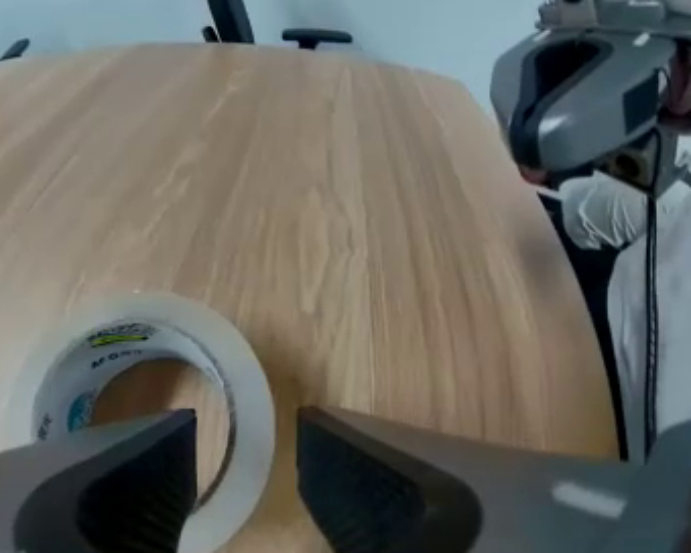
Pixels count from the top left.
From where this photo was taken, how far away is the point at <494, 320>? Round it.
23 centimeters
At which pixel can you see the tape, and how far away, in centimeters?
<169, 322>, 12 centimeters
Where in the image do you see the tabletop, and how far from the camera (in centimeters)?
<393, 234>, 25 centimeters
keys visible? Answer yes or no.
no
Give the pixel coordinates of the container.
not in frame
